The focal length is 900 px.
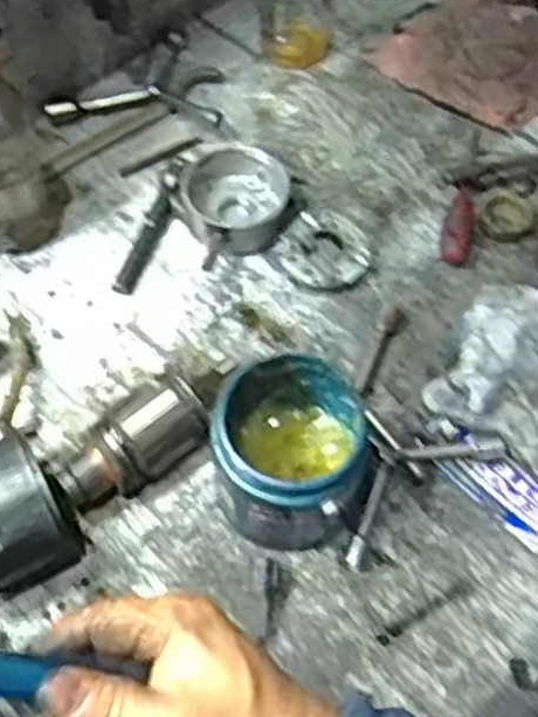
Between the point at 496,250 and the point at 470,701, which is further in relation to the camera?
the point at 496,250

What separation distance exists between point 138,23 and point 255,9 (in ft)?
0.402

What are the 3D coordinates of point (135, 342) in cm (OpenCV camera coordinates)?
(-9.9, -1.3, 66.7)

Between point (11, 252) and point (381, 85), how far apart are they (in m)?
0.365

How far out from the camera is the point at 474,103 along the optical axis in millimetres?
790

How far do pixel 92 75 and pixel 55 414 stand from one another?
0.327 m

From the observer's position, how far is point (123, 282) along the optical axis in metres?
0.684

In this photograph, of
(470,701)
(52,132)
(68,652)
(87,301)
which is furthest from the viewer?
(52,132)

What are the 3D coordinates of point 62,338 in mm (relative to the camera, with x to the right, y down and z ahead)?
(-153, -15, 665)

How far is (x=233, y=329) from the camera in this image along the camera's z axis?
67.6 cm

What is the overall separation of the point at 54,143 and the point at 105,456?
31.9cm

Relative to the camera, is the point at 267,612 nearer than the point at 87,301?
Yes

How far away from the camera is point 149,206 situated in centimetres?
72.0

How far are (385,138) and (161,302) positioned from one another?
0.252 m

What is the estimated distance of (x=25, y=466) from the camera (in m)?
0.530

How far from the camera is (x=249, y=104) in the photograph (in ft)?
2.598

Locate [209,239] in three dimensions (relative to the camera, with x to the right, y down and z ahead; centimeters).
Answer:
(-4.6, -9.2, 69.2)

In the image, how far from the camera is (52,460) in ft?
2.036

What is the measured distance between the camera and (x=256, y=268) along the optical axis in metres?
0.702

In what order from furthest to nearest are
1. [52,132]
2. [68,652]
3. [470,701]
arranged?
[52,132] → [470,701] → [68,652]

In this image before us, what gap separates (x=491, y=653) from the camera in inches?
22.47

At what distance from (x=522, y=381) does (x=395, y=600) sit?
0.579 feet
